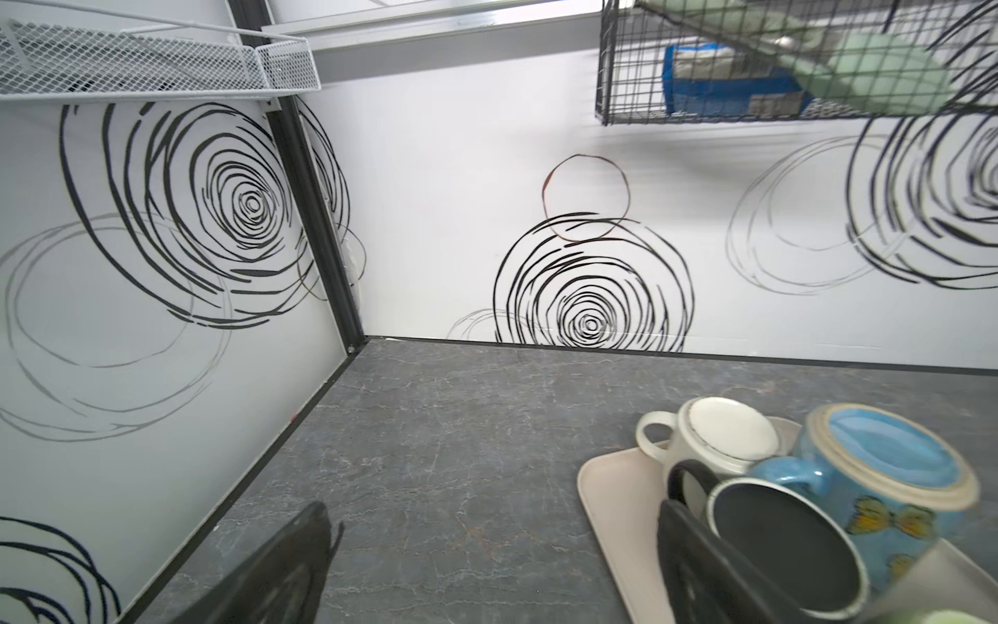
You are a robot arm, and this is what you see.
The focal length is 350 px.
**Question:** Pulling the black mug at (788,538) to centre it in the picture: is the leading edge its left or right side?
**Answer:** left

**Question:** Suppose the lens faces south horizontally: is the black mug at (788,538) more to the west or east of the image centre?
**Answer:** west

